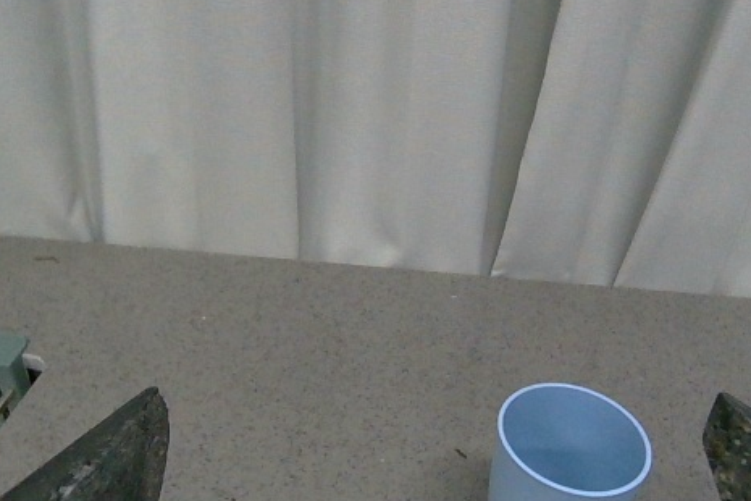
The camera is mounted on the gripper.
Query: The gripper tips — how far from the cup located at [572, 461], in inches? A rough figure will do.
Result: About 12 in straight-line.
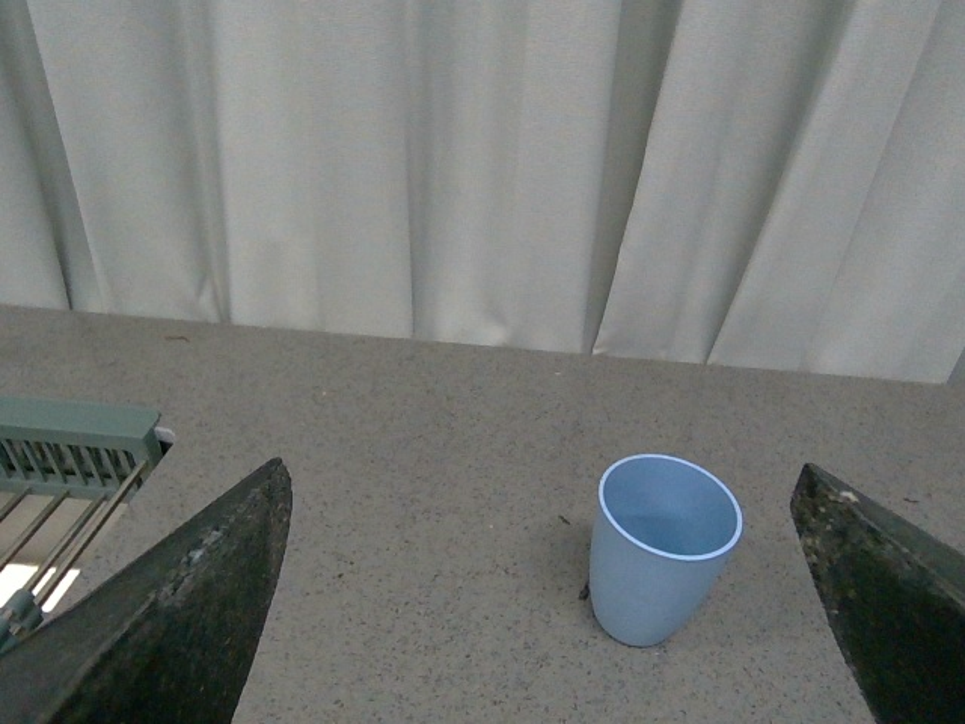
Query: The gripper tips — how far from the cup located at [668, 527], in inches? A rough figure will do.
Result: About 12 in straight-line.
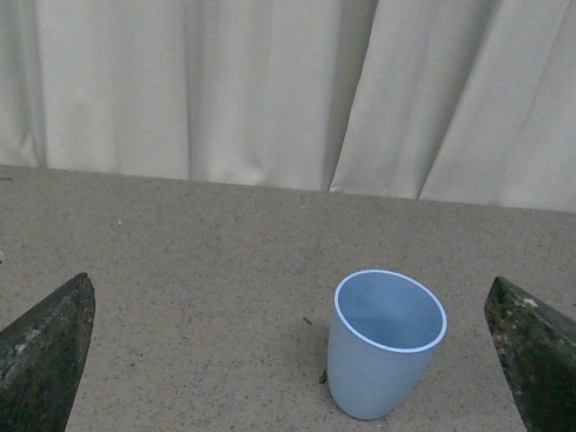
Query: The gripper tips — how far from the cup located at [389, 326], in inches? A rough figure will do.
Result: About 12 in straight-line.
